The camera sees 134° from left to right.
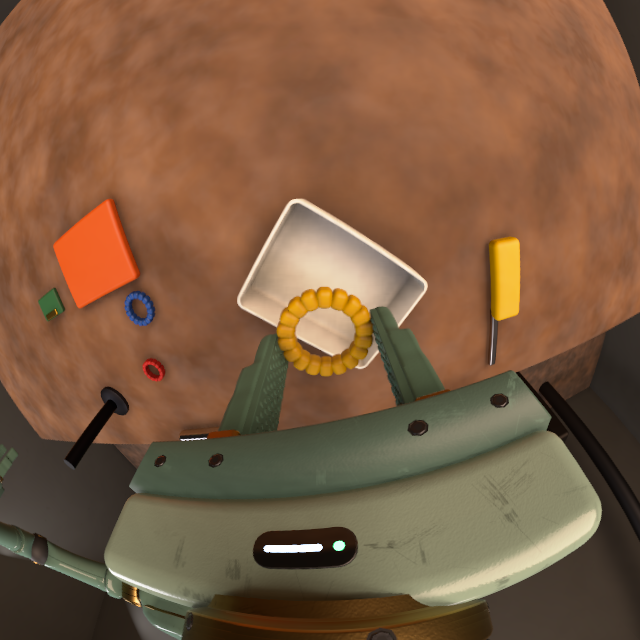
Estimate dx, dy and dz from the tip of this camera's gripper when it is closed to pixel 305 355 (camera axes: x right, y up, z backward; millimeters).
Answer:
(-12, -10, 3)

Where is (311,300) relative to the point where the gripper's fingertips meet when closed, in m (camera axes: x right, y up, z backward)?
(-0.008, 0.019, 0.020)

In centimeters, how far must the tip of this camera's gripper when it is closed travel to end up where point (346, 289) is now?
11.4

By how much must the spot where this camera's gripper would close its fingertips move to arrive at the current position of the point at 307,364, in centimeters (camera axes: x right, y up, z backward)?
(-1.1, -1.5, 0.3)

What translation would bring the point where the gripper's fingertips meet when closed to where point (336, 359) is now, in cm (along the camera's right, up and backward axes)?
(0.5, -1.3, 0.2)

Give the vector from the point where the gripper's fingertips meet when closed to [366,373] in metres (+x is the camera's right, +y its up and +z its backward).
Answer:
(0.049, -0.052, -0.151)

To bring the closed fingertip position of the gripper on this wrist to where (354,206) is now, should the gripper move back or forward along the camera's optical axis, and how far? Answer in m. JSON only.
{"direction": "forward", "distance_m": 0.074}

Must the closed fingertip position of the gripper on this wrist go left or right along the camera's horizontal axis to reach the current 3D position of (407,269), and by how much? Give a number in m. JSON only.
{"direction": "right", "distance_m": 0.065}

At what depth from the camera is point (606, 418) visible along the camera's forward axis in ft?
3.817

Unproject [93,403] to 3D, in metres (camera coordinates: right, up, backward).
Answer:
(-0.396, -0.146, -0.347)

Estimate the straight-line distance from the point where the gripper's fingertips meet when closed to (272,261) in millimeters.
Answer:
122

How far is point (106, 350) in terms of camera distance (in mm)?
297

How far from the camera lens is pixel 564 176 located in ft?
0.635

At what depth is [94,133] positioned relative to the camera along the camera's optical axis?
0.580 feet

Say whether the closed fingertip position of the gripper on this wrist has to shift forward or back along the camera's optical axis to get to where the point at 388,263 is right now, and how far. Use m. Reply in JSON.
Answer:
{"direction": "forward", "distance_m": 0.093}

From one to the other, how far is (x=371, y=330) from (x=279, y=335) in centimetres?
4.8

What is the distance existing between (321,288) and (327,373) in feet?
0.160

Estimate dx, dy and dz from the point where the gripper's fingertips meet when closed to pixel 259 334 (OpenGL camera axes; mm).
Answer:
(-68, -6, -130)

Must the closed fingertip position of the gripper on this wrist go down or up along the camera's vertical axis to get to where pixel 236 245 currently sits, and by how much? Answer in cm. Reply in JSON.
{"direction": "up", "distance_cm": 7.9}

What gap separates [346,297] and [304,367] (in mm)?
46
